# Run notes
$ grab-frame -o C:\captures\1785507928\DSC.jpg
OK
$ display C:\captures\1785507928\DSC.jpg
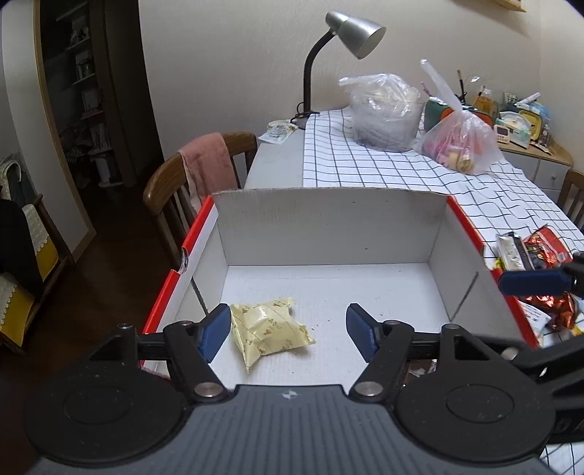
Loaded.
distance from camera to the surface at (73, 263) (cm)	138
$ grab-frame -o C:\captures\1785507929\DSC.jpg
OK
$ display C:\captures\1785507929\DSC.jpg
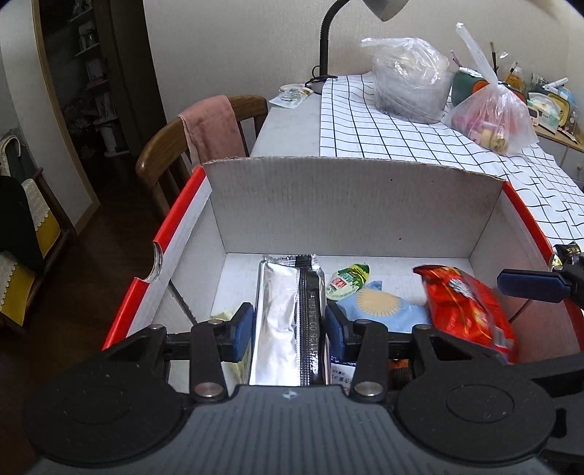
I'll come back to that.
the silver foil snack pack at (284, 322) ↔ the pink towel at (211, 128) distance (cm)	61
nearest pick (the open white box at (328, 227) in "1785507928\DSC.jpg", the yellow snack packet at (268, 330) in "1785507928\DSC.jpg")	yellow snack packet
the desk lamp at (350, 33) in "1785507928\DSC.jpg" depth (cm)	58
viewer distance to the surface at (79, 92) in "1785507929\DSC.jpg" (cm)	204
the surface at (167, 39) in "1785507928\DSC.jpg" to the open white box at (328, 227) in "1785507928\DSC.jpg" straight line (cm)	103
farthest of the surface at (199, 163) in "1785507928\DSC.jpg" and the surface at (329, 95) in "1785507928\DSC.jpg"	surface at (329, 95) in "1785507928\DSC.jpg"
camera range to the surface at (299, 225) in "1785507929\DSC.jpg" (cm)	25
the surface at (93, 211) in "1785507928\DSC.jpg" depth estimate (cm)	203
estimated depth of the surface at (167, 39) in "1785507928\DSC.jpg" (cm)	76
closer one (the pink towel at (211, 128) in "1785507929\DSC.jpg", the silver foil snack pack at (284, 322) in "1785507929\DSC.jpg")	silver foil snack pack
